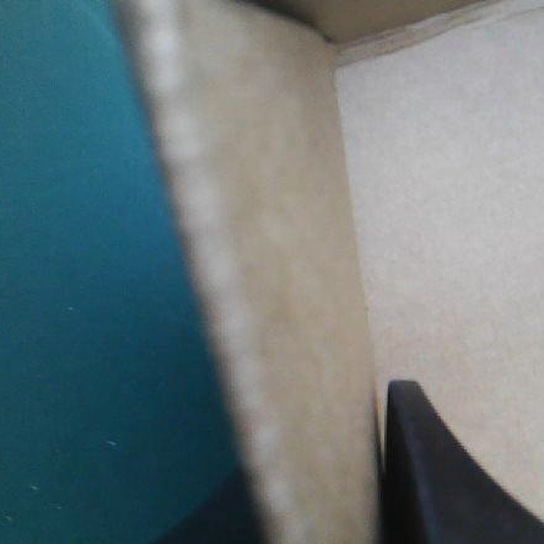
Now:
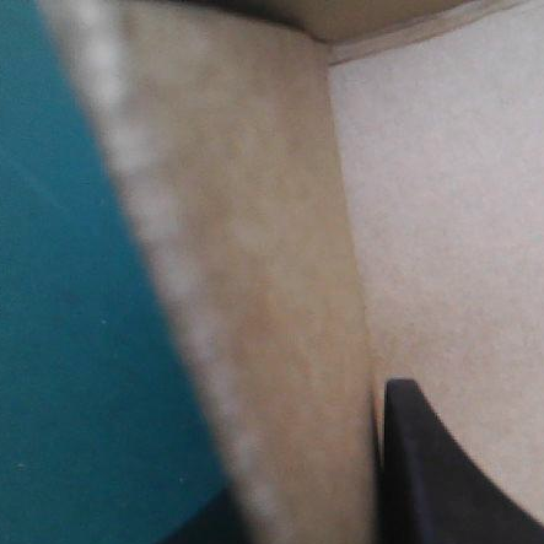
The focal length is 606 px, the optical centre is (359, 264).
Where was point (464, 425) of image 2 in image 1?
[430, 310]
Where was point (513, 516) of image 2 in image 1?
on the gripper
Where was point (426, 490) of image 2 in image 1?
on the gripper
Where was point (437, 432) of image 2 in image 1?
on the gripper
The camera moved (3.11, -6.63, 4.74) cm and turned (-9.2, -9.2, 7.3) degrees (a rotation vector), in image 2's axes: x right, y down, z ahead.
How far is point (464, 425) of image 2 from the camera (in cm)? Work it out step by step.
Same point in image 1: (430, 310)
Lens distortion: small
Without the rotation = (430, 310) rotated by (9.2, 9.2, -7.3) degrees = (531, 196)
Parallax in y = 196 - 425 = -229 px
Pixels from centre = 196 - 264 = -68 px
Depth = (focal length * move down - pixels from centre * move ahead) / parallax = (606 * (-6.63) - (-68) * 4.74) / (-229) = (-4017.78 - (-322.32)) / (-229) = -3695.46 / (-229) = 16.1 cm
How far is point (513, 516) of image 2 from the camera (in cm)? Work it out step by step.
Same point in image 1: it moves with the camera, so can't triangulate
Depth ≈ 7.3 cm
